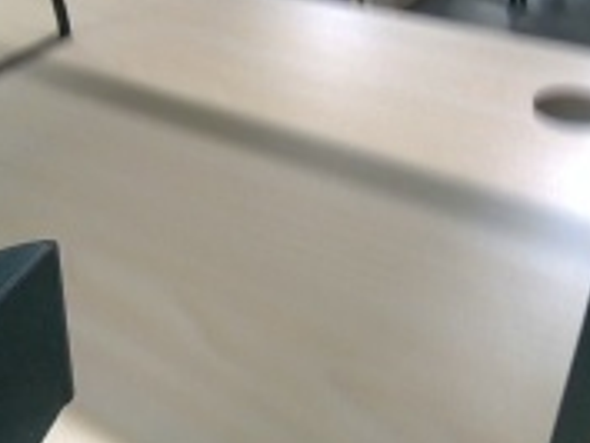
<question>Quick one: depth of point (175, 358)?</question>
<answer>Roughly 36.8 cm.</answer>
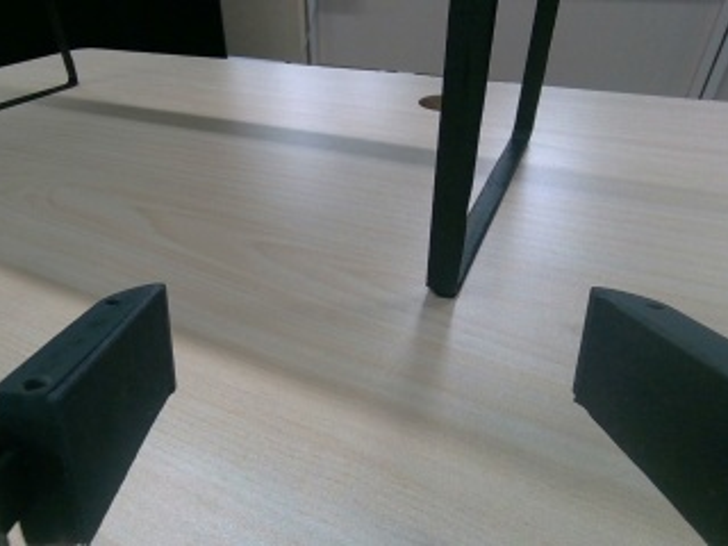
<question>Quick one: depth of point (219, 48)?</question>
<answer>Roughly 155.1 cm.</answer>
